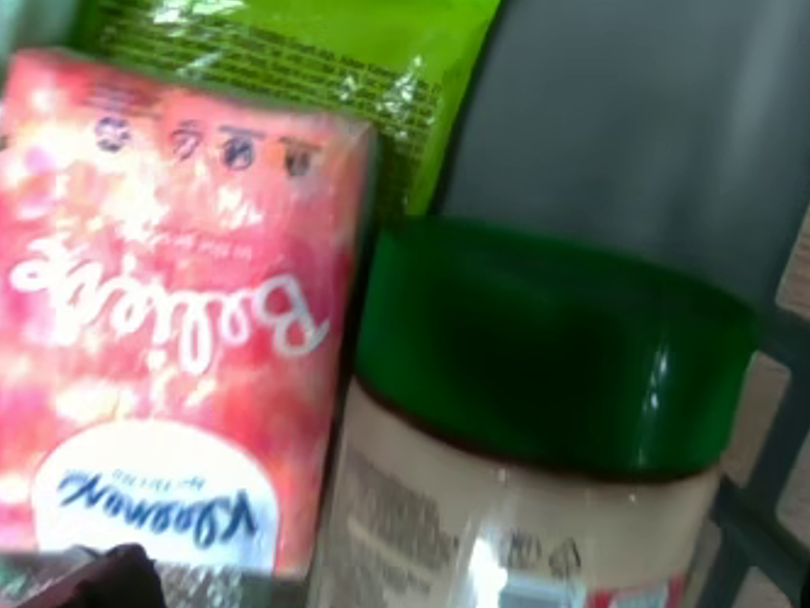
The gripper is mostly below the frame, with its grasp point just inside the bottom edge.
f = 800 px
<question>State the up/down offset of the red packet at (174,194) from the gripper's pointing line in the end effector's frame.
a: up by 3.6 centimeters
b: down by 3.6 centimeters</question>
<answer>a</answer>
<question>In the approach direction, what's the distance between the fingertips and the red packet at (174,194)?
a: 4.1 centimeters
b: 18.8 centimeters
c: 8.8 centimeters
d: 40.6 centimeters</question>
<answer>a</answer>
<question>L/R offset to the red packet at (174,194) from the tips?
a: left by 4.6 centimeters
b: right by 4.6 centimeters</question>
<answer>a</answer>
